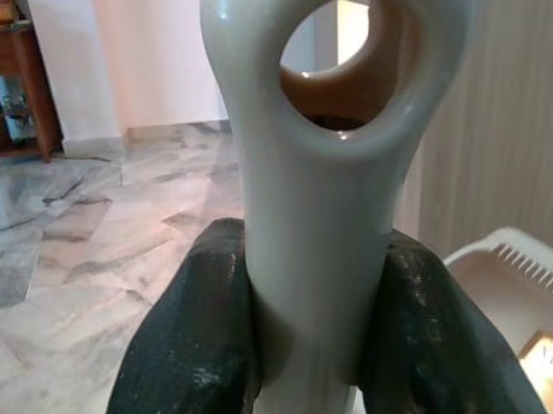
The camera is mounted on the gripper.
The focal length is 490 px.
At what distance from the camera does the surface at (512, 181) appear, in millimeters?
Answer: Roughly 833 mm from the viewpoint.
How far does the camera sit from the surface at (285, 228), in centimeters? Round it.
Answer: Its depth is about 6 cm.
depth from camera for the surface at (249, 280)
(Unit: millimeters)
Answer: Maybe 70 mm.
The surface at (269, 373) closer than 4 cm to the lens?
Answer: no
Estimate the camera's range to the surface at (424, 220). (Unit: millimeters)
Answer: I'd estimate 861 mm.
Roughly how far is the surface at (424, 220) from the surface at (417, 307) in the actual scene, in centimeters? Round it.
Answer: They're about 83 cm apart.
